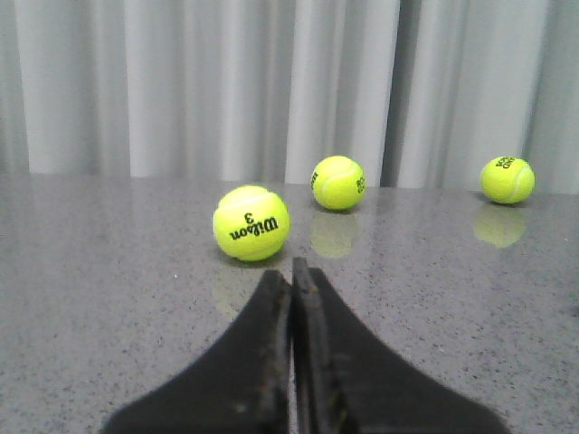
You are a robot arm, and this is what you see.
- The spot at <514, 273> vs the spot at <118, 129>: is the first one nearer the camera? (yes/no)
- yes
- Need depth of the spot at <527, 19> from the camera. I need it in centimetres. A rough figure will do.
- 62 cm
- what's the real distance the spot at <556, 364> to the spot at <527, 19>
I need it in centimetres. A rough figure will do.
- 52 cm
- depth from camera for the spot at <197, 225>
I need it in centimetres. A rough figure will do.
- 48 cm
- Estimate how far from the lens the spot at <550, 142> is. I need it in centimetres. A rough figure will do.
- 70 cm
